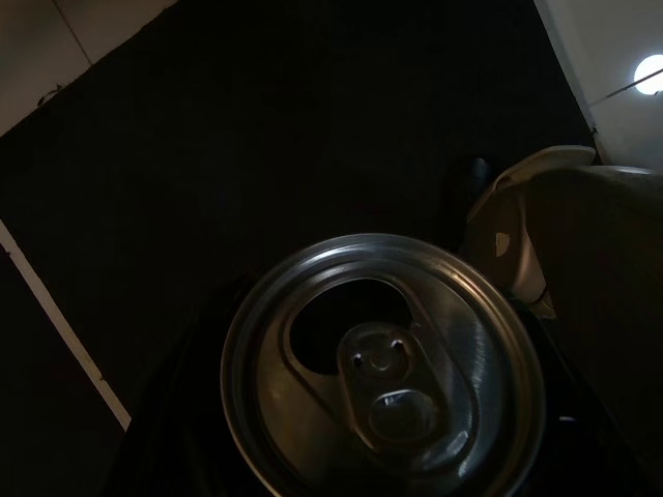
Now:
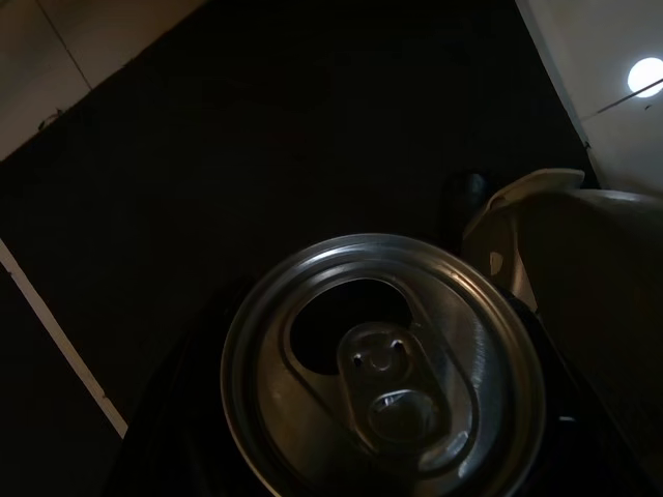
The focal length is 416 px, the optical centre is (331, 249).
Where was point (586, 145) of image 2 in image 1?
[593, 130]
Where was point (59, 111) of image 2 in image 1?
[59, 87]
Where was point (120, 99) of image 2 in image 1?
[122, 77]
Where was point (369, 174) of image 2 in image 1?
[373, 157]
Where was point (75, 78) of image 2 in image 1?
[75, 52]
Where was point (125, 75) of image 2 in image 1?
[127, 52]
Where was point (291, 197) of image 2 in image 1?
[294, 179]
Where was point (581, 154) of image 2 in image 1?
[588, 139]
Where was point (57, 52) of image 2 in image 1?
[57, 27]
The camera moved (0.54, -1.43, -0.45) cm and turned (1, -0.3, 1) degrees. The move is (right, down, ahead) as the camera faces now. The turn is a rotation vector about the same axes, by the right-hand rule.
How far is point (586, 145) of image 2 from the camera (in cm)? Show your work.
In image 1: (593, 130)
Lens distortion: small
Without the rotation = (593, 130) rotated by (-1, 0.3, -1) degrees = (593, 133)
Disparity in y = 133 - 145 = -12 px
Pixels from centre = 133 - 249 = -116 px
Depth = (focal length · move down - pixels from centre · move ahead) / disparity = (416 · (-1.43) - (-116) · (-0.45)) / (-12) = (-594.88 - 52.2) / (-12) = -647.08 / (-12) = 53.9 cm
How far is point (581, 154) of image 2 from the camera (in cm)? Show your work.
In image 1: (588, 139)
Lens distortion: small
Without the rotation = (588, 139) rotated by (-1, 0.3, -1) degrees = (588, 142)
Disparity in y = 142 - 154 = -12 px
Pixels from centre = 142 - 249 = -107 px
Depth = (focal length · move down - pixels from centre · move ahead) / disparity = (416 · (-1.43) - (-107) · (-0.45)) / (-12) = (-594.88 - 48.15) / (-12) = -643.03 / (-12) = 53.6 cm
